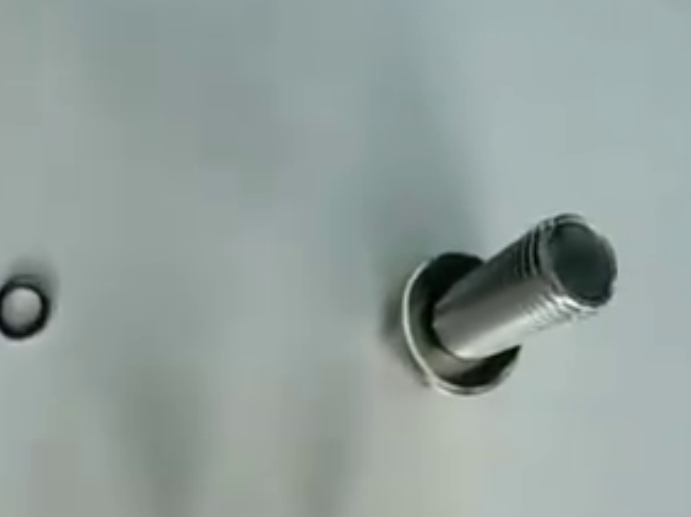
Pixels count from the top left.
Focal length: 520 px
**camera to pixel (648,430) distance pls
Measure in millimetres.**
156 mm

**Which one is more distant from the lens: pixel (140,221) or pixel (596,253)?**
Pixel (140,221)

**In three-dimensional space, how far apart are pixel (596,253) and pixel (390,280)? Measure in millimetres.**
71 mm

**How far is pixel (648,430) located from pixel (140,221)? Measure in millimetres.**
180 mm

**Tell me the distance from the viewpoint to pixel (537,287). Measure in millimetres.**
90 mm

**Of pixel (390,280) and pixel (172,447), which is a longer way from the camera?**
Pixel (390,280)

